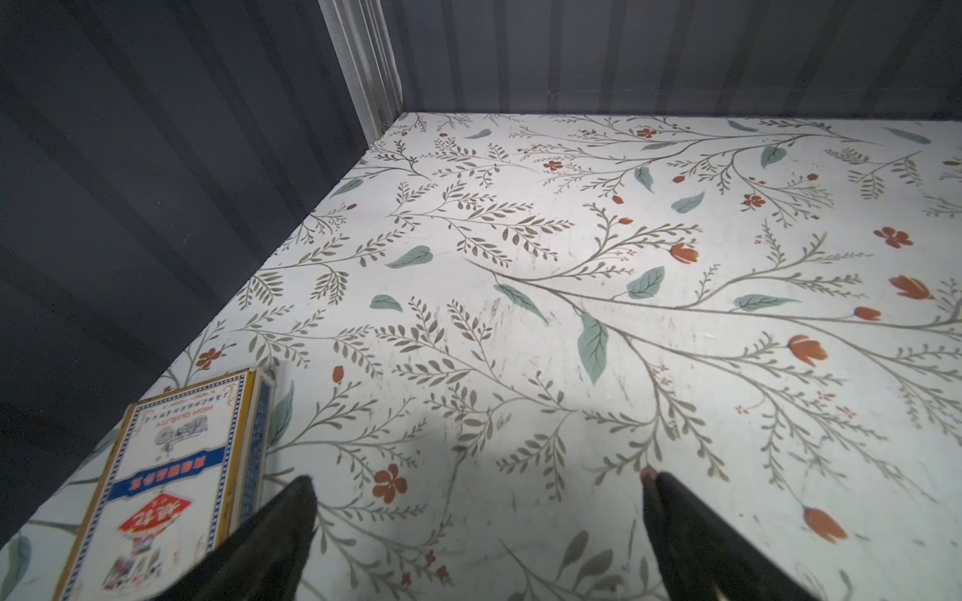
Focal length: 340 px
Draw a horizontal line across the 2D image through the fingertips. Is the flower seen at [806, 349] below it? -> No.
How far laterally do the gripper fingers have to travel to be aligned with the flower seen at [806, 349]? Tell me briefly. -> It comes to 15.6 cm right.
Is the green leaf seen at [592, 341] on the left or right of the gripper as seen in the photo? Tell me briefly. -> The green leaf seen at [592, 341]? right.
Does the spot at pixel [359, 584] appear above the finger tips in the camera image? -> No.
